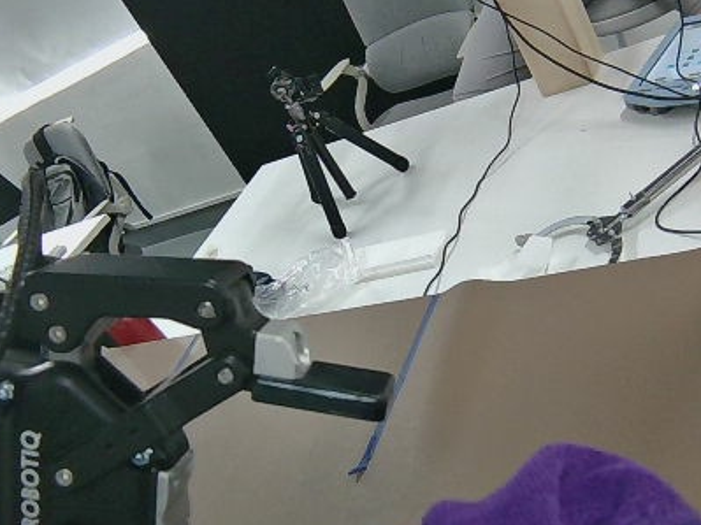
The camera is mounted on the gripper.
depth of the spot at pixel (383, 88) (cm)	257
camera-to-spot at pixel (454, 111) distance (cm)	154
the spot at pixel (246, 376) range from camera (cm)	22
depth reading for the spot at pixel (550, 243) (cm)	104
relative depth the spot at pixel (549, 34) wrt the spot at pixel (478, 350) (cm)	50
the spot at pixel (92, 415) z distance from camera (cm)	23
